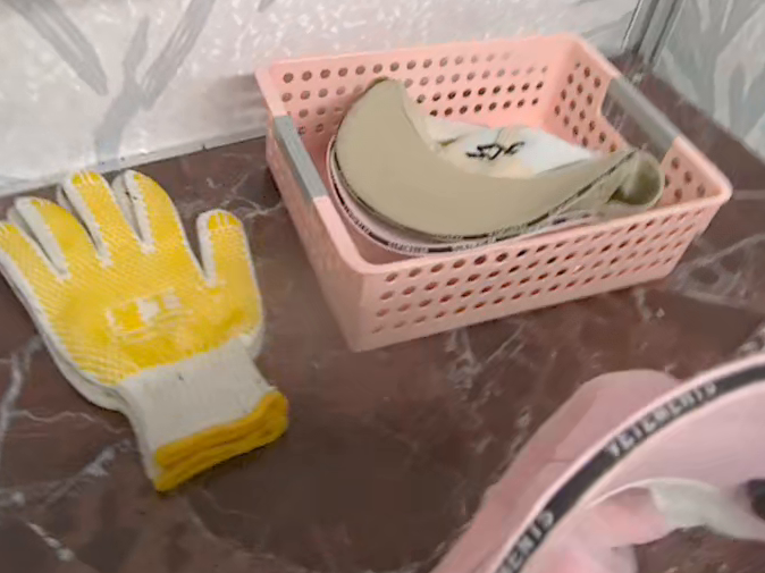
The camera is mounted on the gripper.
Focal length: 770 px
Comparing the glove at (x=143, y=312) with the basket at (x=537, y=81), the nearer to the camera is the glove.
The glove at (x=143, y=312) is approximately 13.4 centimeters in width.
